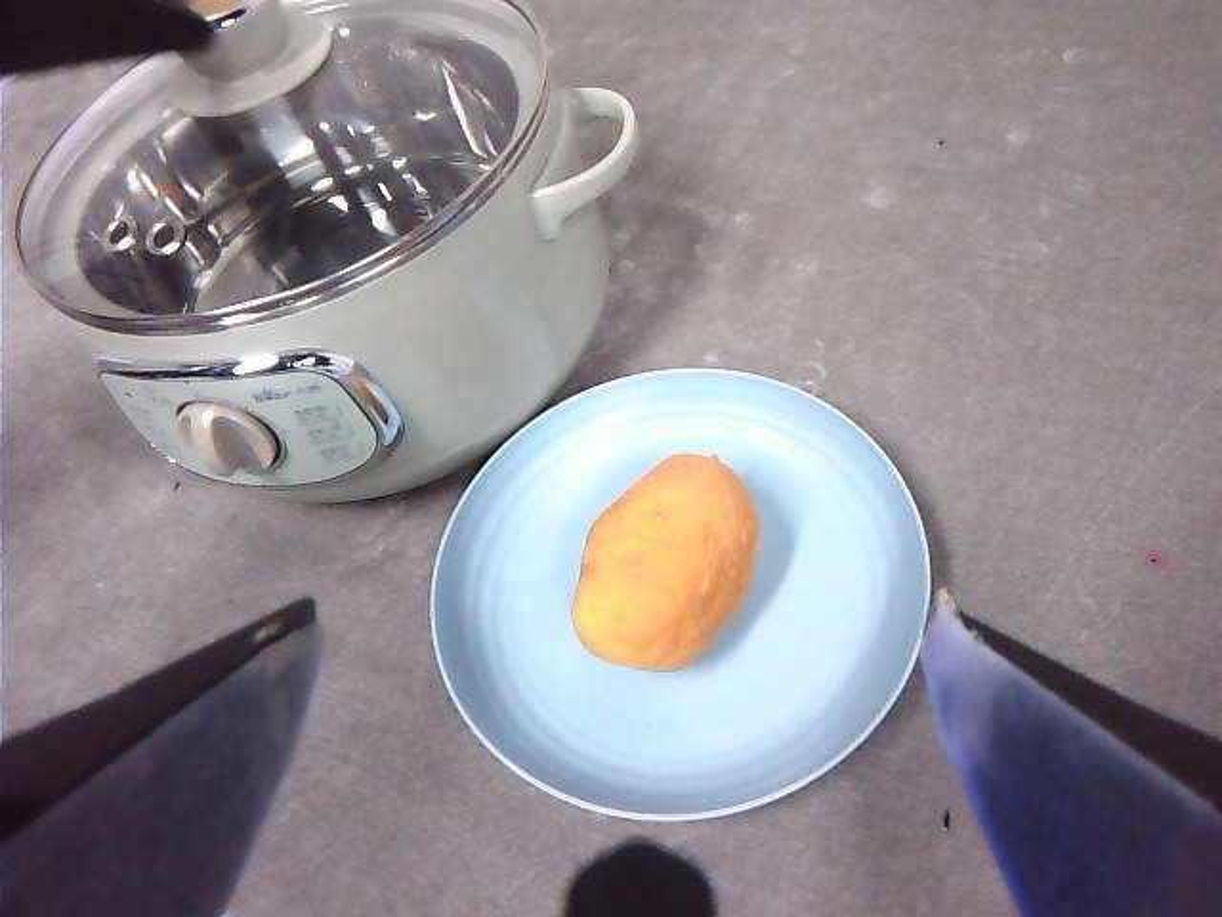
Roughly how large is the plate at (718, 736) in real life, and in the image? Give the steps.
Real span ≈ 19.7 cm
Edges: (432, 595), (928, 595)
Span in pixels = 928 − 432 = 496 px
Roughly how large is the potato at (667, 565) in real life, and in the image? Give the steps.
Real span ≈ 8.4 cm
Edges: (646, 667), (690, 456)
Span in pixels = √((690 − 646)² + (667 − 456)²) = 216 px
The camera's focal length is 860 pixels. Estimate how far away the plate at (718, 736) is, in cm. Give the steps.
Depth = focal length × real span ÷ span in pixels = 860 × 19.7 ÷ 496 = 34.2 cm
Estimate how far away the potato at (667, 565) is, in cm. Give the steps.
Depth = focal length × real span ÷ span in pixels = 860 × 8.4 ÷ 216 = 33.4 cm
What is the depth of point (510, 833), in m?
0.319
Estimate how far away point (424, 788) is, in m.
0.336
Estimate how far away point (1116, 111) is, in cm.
48.2
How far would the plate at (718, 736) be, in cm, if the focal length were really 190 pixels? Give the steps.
Depth = focal length × real span ÷ span in pixels = 190 × 19.7 ÷ 496 = 7.5 cm
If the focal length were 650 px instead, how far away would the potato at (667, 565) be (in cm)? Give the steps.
Depth = focal length × real span ÷ span in pixels = 650 × 8.4 ÷ 216 = 25.3 cm
